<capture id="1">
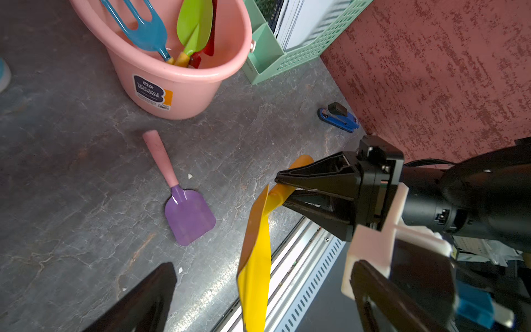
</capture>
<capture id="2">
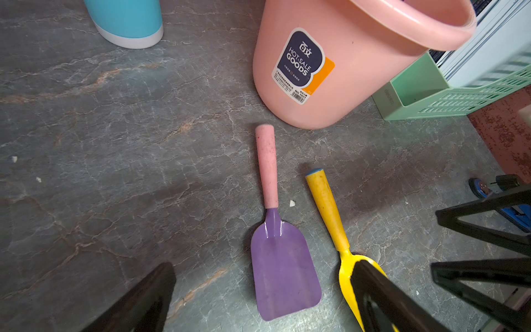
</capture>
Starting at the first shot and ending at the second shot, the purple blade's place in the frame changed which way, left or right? right
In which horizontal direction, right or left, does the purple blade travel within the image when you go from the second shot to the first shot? left
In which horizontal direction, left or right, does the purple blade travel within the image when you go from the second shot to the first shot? left
